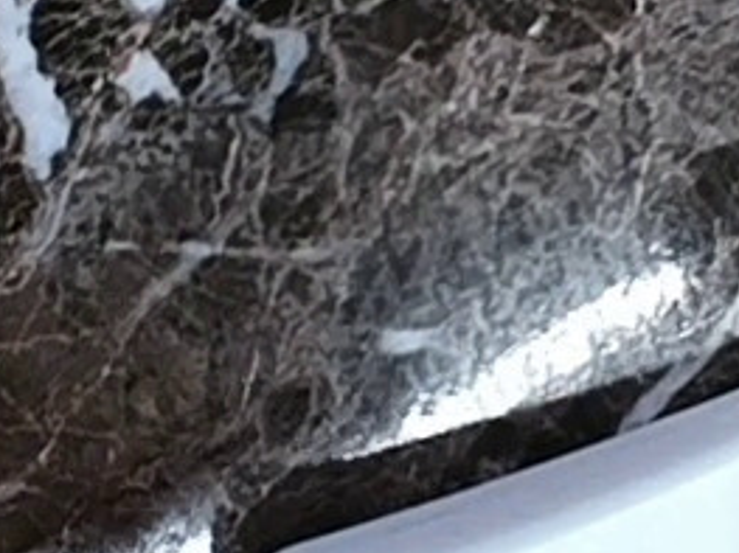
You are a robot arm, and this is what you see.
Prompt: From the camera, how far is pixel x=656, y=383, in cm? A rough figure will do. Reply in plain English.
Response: In this image, the depth of pixel x=656, y=383 is roughly 15 cm.

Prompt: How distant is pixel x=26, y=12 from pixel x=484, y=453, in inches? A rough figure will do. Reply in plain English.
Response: Pixel x=484, y=453 and pixel x=26, y=12 are 3 in apart.

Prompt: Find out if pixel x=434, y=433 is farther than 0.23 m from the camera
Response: no

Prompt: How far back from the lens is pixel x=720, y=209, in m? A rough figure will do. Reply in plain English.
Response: From the viewpoint of this photo, pixel x=720, y=209 is 0.14 m away.

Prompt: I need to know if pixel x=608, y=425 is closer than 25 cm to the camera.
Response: yes

